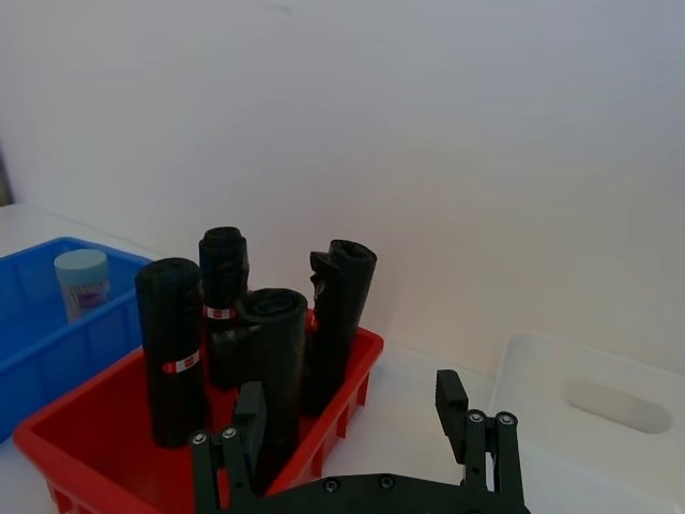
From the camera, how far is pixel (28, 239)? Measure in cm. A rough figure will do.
I'd say 66 cm.
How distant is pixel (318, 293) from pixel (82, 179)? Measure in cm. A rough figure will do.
Around 54 cm, point to point.
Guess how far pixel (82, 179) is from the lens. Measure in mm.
It's about 682 mm away.
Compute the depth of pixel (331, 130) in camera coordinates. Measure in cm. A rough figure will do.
The camera is 46 cm from pixel (331, 130).
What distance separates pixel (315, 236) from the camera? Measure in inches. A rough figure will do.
The depth is 21 in.
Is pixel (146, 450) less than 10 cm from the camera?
no
